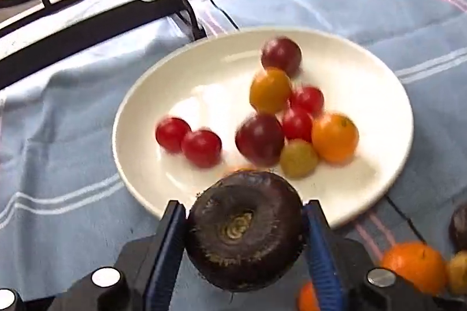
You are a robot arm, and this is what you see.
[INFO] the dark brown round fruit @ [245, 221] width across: 0.037 m
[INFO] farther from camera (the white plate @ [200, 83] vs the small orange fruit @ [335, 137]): the white plate
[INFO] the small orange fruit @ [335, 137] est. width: 0.035 m
